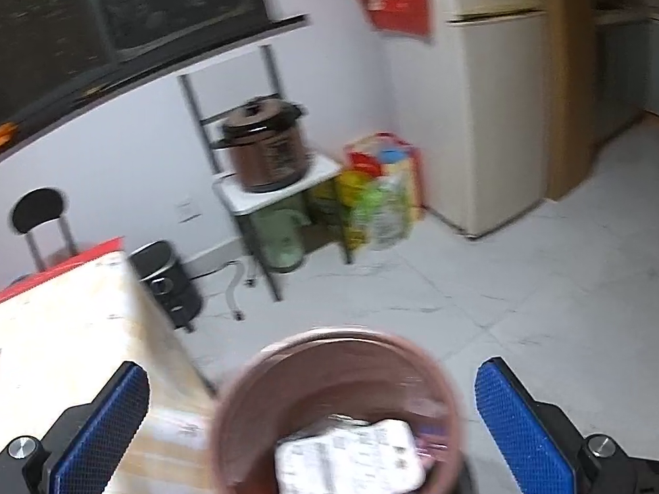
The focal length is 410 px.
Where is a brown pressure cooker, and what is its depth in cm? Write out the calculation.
Location: (266, 145)
Edge pixels: (225, 150), (303, 138)
Size in pixels = sqrt((303 - 225)^2 + (150 - 138)^2) = 79 px
Physical size ≈ 26.1 cm
Depth = focal length * physical size / size in pixels = 410 * 26.1 / 79 = 135.5 cm
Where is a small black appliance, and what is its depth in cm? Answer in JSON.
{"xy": [170, 280], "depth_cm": 147.7}
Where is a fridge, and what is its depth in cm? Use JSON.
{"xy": [483, 73], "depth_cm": 116.2}
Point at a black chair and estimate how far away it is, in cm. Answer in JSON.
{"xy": [42, 217], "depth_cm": 111.1}
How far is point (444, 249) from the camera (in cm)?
156.7
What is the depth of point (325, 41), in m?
1.534
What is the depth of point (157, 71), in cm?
133.4
